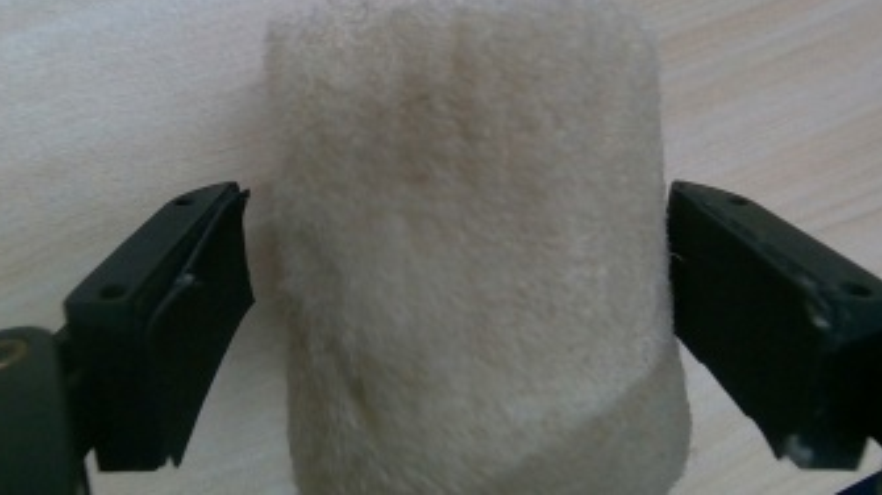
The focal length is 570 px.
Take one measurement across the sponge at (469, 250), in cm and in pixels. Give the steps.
Real size ≈ 5.3 cm
Opposite edges: (283, 263), (664, 237)
Size in pixels = √((664 - 283)² + (263 - 237)²) = 382 px
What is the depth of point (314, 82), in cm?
7.5
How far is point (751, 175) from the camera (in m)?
0.146
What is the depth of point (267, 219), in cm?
11.3
